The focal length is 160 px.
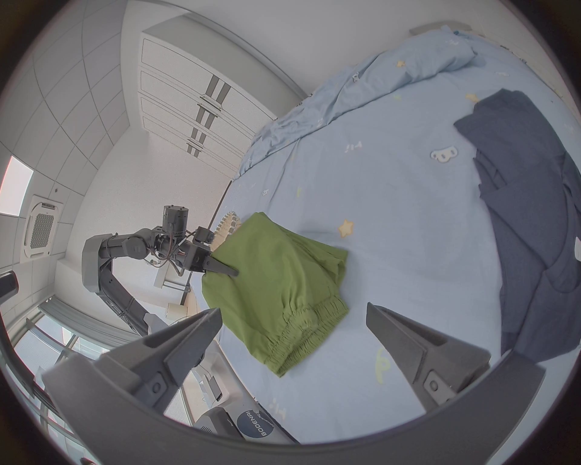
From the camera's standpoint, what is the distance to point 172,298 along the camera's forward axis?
281.9 cm

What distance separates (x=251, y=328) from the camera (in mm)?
260

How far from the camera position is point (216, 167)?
222.7 centimetres

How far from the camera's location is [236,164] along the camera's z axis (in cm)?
202.4

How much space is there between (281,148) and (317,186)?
19.46 inches

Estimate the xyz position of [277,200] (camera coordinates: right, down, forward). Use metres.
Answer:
(-0.042, -0.116, 0.551)

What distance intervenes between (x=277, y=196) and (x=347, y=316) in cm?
45.2

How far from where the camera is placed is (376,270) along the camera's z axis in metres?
0.223

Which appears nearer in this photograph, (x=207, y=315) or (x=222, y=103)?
(x=207, y=315)

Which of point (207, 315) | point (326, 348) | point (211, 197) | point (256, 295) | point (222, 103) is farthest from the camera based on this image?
point (211, 197)

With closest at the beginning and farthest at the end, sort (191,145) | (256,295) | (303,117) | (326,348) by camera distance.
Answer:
(326,348), (256,295), (303,117), (191,145)

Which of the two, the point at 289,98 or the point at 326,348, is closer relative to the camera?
the point at 326,348

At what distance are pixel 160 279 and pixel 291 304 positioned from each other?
3.549 meters

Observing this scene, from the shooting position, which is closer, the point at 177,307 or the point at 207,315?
the point at 207,315

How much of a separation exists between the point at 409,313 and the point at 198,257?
37.7 cm

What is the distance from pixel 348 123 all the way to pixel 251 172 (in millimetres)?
737

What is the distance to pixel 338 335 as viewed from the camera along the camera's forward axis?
21.8 centimetres

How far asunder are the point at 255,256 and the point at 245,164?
1.019 meters

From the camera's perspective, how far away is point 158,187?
262.0cm

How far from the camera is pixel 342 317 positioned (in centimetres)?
22.3

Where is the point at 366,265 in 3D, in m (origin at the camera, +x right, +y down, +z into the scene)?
(0.127, 0.053, 0.238)

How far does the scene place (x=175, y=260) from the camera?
29.0 cm

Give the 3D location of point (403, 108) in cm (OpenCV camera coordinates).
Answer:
(30.3, -33.0, 28.6)
